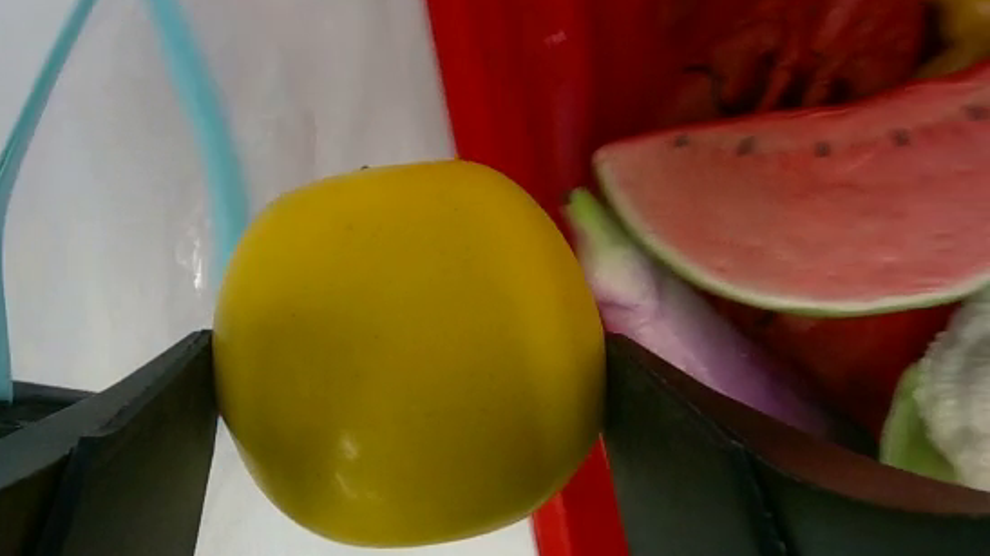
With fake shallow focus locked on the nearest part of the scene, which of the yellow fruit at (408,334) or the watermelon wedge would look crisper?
the yellow fruit
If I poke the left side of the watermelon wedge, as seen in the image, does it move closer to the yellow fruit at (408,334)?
no
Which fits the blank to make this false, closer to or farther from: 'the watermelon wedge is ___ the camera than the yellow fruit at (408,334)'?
closer to
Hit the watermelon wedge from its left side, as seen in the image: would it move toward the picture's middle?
no
